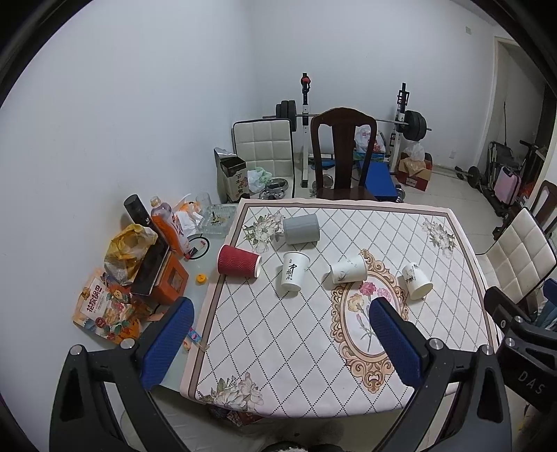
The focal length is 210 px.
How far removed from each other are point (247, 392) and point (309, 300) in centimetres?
27.8

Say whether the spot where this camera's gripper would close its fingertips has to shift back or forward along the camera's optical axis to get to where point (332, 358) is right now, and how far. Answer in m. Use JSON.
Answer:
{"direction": "forward", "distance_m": 0.287}

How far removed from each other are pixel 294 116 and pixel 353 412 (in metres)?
2.066

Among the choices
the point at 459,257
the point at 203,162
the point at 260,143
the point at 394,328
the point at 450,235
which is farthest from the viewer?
the point at 260,143

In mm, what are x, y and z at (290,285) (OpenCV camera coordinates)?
(26, 123, 518)

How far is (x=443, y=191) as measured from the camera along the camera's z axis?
1.909m

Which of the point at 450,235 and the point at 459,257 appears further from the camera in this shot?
the point at 450,235

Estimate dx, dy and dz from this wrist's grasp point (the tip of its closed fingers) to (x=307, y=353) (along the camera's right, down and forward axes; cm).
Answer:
(6.3, 23.4, 30.2)

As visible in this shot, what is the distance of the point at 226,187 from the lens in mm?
1217

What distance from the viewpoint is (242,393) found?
0.375m

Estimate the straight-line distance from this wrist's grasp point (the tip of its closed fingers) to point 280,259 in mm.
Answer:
493

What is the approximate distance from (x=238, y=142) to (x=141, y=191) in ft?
3.086

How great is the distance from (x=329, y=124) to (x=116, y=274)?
1252 mm

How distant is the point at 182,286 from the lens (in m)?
0.566

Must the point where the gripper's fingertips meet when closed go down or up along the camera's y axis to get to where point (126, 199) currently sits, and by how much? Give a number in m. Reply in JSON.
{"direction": "up", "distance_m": 0.139}

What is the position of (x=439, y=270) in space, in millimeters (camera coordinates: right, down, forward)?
(501, 109, 530)

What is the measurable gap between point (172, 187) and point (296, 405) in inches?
32.84

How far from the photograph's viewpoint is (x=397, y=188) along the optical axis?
1.830 m

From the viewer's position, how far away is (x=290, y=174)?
145.9 centimetres

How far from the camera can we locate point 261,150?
138.1 cm

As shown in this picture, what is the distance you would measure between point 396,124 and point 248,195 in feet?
5.559

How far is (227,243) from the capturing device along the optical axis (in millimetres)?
682

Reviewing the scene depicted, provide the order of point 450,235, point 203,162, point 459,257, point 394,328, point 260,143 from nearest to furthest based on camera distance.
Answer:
point 394,328, point 459,257, point 450,235, point 203,162, point 260,143

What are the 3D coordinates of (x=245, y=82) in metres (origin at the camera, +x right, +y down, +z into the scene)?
(-0.289, -1.294, 1.447)

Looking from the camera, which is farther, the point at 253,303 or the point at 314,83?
the point at 314,83

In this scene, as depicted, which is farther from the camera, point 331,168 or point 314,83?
point 331,168

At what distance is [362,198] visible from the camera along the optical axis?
1317 mm
